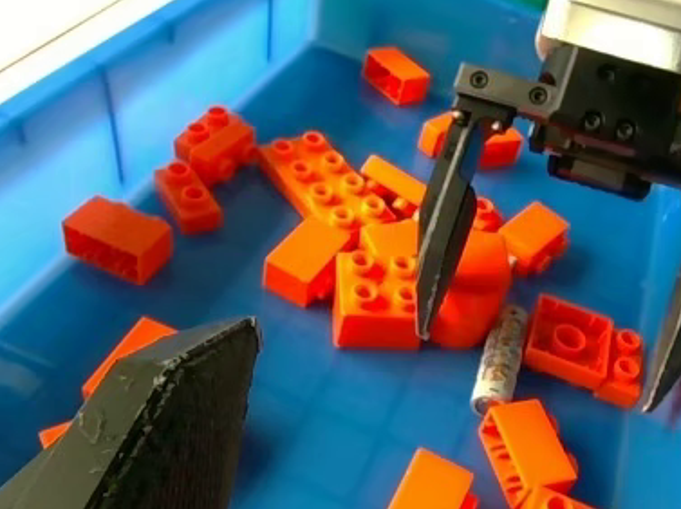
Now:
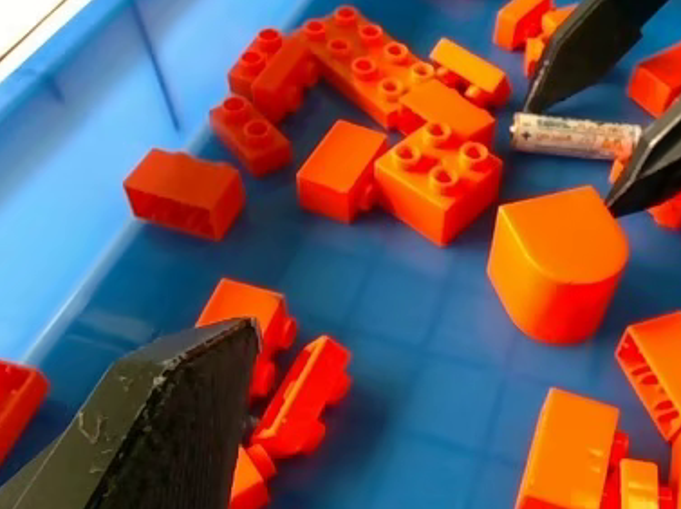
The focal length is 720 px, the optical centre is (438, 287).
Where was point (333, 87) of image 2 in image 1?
[264, 172]
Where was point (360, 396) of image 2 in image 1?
[248, 439]
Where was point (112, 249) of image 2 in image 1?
[42, 279]
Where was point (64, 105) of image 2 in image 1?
[24, 148]
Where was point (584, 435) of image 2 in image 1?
[439, 492]
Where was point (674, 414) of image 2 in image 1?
[520, 487]
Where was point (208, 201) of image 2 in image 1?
[138, 249]
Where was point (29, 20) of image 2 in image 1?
out of view
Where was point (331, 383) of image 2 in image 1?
hidden
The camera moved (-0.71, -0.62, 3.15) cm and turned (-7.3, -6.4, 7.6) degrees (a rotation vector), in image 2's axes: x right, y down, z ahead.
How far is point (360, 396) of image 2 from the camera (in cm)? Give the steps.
Same point in image 1: (248, 439)
Lens distortion: small
Corrected for the turn = (248, 439) rotated by (7.3, 6.4, -7.6) degrees = (349, 361)
Disparity in y = 361 − 396 = -35 px
Pixels from centre = 361 − 287 = 74 px
Depth = (focal length × move down − pixels from centre × move ahead) ÷ disparity = (720 × (-0.62) − 74 × 3.15) ÷ (-35) = (-446.4 − 233.1) ÷ (-35) = -679.5 ÷ (-35) = 19.4 cm
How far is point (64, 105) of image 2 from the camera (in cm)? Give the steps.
Same point in image 1: (24, 148)
Lens distortion: small
Corrected for the turn = (24, 148) rotated by (7.3, 6.4, -7.6) degrees = (95, 111)
Disparity in x = 95 − 64 = 31 px
Pixels from centre = 95 − 438 = -343 px
Depth = (focal length × move right − pixels from centre × move ahead) ÷ disparity = (720 × (-0.71) − (-343) × 3.15) ÷ 31 = (-511.2 − (-1080.45)) ÷ 31 = 569.25 ÷ 31 = 18.4 cm
